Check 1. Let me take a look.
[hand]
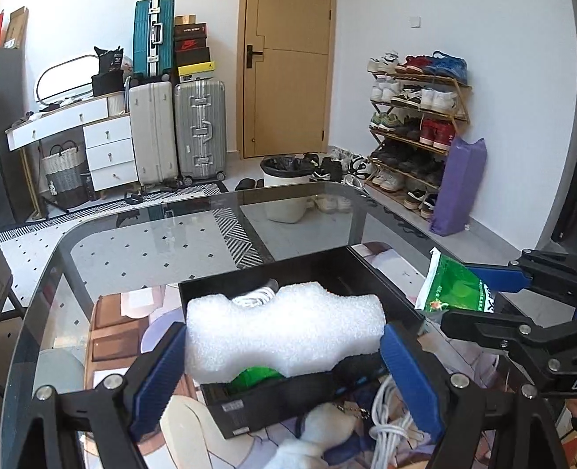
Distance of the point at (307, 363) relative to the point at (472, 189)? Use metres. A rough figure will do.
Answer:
1.6 metres
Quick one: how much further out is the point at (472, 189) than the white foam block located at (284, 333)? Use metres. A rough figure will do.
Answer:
1.2 metres
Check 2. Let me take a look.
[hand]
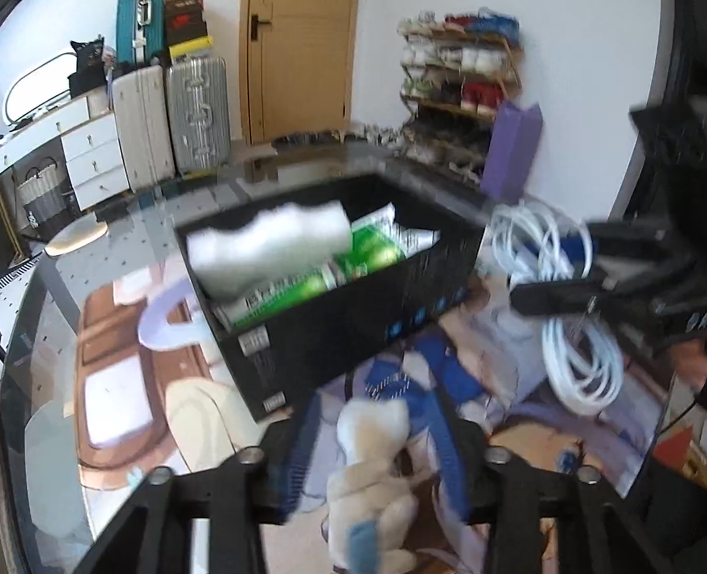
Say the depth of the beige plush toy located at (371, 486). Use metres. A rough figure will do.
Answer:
0.1 metres
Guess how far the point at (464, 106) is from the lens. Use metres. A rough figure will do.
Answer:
1.3 metres
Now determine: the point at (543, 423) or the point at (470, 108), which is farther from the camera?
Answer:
The point at (470, 108)
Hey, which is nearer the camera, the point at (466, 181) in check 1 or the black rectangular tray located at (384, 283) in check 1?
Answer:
The black rectangular tray located at (384, 283) in check 1
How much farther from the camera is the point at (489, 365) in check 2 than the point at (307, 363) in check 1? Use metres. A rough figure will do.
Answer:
0.1 metres
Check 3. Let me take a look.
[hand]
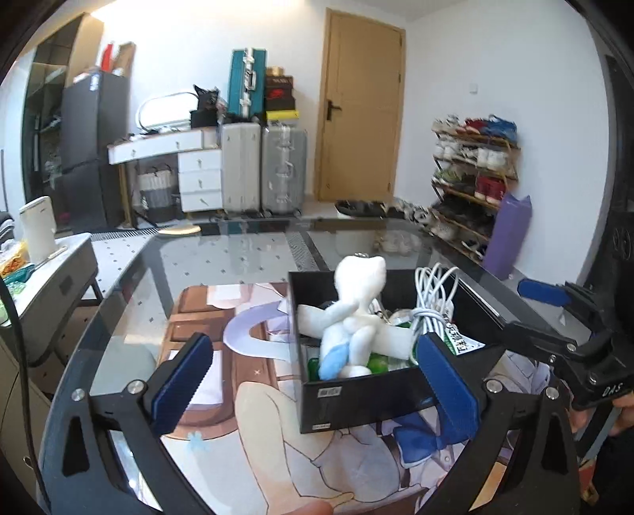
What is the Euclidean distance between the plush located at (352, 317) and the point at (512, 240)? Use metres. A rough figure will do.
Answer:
1.5 metres
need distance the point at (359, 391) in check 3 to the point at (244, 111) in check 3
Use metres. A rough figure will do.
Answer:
1.9 metres
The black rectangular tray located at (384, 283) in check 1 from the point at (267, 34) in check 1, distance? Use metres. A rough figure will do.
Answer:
2.5 metres
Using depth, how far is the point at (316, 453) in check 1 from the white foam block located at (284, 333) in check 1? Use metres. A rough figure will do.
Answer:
0.1 metres
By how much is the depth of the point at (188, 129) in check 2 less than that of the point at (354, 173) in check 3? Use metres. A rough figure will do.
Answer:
1.0 metres
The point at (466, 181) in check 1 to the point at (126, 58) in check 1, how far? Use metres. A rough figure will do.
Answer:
2.3 metres
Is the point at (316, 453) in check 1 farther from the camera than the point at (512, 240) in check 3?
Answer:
No
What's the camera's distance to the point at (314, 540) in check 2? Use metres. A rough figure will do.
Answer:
0.1 metres
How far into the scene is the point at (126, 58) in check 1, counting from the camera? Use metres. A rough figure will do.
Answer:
1.3 metres
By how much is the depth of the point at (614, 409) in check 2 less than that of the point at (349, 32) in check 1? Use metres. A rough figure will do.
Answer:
1.8 metres
